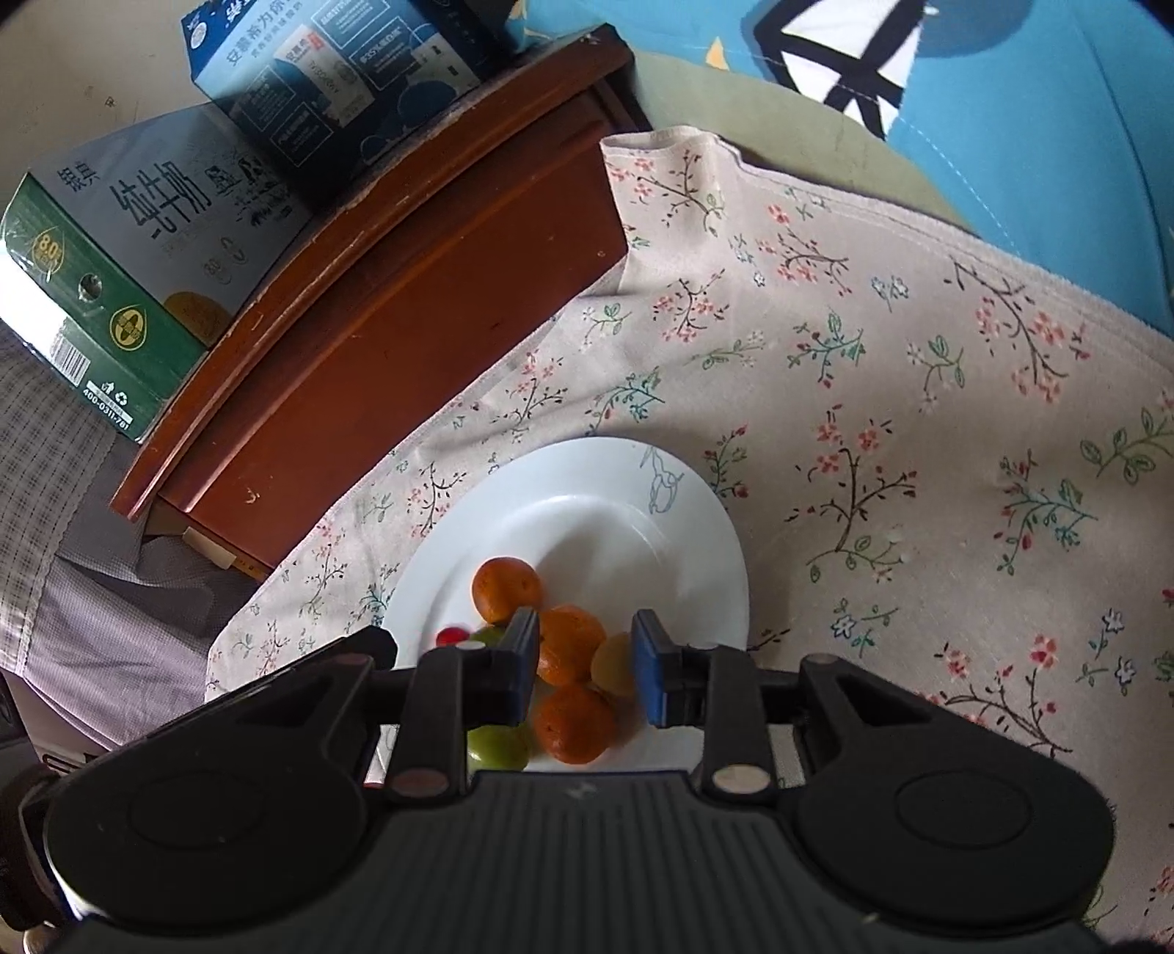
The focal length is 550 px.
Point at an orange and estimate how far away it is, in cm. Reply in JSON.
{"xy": [572, 723], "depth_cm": 18.4}
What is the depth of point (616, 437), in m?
0.29
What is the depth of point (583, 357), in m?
0.34
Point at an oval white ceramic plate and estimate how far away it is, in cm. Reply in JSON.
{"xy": [621, 531], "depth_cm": 25.0}
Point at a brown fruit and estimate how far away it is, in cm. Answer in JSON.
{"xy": [613, 677], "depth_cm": 18.7}
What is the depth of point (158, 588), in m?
0.49
